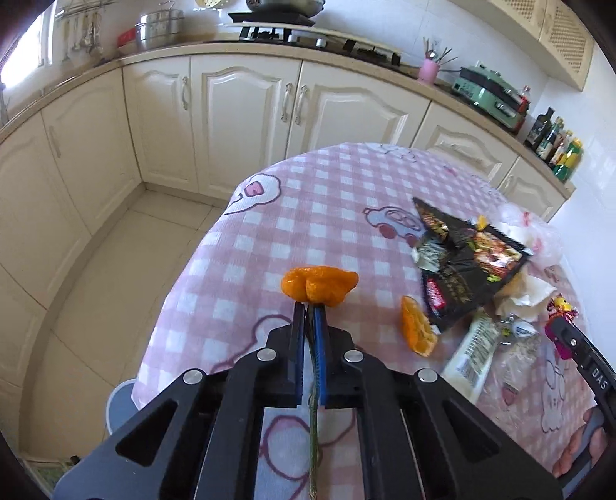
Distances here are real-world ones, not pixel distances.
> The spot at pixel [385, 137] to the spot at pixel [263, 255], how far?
Around 71.9cm.
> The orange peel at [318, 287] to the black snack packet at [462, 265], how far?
Around 12.4cm.
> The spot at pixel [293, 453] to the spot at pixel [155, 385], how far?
Around 8.1cm.
